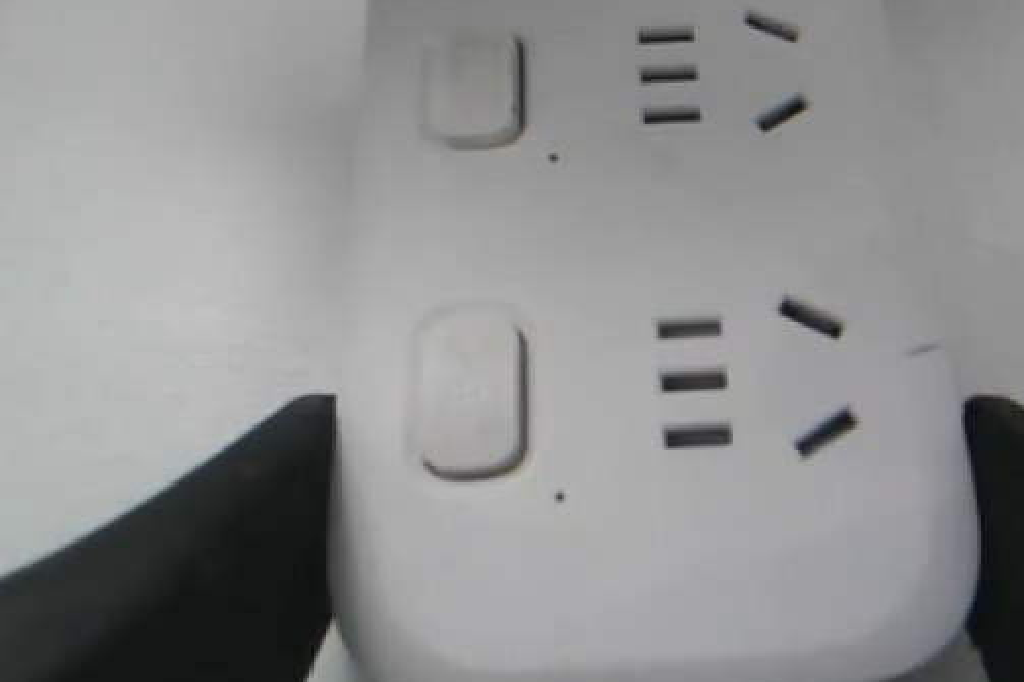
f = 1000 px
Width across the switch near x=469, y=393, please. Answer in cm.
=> About 1.2 cm
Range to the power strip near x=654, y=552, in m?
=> About 0.100 m
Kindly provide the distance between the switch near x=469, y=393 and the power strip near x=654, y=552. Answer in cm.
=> About 2.6 cm
